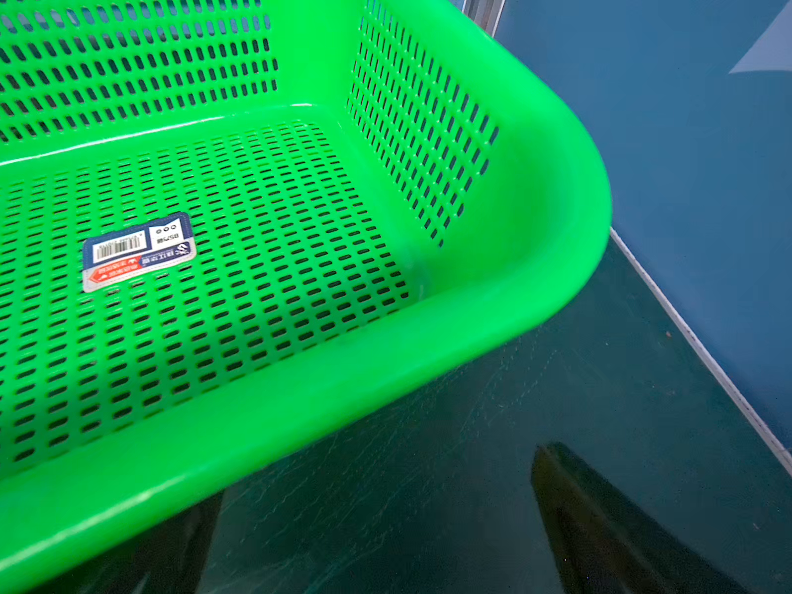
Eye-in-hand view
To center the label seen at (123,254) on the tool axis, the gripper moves 14 centimetres to the left and 2 centimetres up.
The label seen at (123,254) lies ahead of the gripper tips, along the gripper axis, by 12 centimetres.
